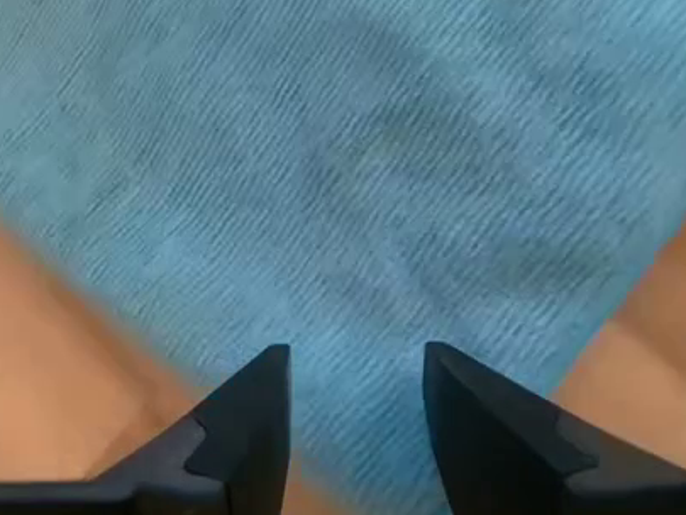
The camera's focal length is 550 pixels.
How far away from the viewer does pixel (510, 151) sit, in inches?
4.9
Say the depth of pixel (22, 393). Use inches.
6.0
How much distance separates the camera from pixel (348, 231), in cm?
13.3
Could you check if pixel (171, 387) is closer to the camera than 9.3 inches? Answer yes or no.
yes
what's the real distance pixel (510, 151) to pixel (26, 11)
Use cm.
15.0
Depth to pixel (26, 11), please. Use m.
0.165
